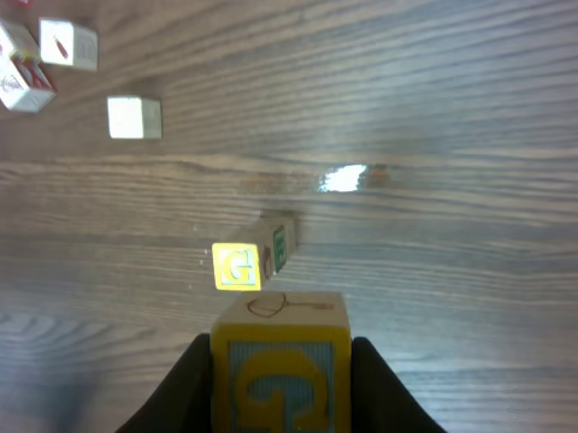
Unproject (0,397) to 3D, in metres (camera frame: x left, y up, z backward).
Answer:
(0.327, -0.206, -0.445)

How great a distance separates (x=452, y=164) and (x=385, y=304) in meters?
0.121

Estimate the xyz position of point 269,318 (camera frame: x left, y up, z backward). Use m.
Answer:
(0.004, -0.023, -0.087)

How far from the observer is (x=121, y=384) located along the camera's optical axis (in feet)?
1.305

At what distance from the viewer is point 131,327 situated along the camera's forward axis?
1.250 ft

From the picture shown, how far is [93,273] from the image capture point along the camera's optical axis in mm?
381

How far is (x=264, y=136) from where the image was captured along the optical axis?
313 mm

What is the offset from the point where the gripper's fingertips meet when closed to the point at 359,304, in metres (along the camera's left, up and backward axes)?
(-0.056, -0.038, -0.224)

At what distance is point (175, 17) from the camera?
314 millimetres

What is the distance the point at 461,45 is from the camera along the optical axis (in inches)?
10.47

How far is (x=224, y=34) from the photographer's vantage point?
0.306m

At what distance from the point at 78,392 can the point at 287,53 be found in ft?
1.311

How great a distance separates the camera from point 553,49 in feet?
0.830

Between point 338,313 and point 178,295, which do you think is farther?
point 178,295

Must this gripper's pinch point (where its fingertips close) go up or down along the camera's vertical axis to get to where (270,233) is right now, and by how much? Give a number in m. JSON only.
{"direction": "up", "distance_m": 0.023}

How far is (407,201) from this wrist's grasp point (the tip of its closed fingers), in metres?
0.223

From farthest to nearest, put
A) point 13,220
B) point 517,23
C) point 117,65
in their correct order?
point 13,220, point 117,65, point 517,23

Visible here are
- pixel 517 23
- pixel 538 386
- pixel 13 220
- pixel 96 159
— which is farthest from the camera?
pixel 13 220

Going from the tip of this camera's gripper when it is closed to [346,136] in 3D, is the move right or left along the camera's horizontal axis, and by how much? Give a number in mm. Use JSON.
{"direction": "right", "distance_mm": 42}

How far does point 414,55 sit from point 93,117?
27.6cm

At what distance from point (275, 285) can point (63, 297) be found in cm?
22.6

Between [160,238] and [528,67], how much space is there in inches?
12.48

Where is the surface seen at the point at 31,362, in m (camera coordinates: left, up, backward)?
(0.278, -0.158, -0.424)

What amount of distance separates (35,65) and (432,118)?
340 millimetres

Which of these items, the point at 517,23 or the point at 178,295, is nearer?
the point at 517,23

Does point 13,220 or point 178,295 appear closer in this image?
point 178,295

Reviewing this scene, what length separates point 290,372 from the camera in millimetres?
82
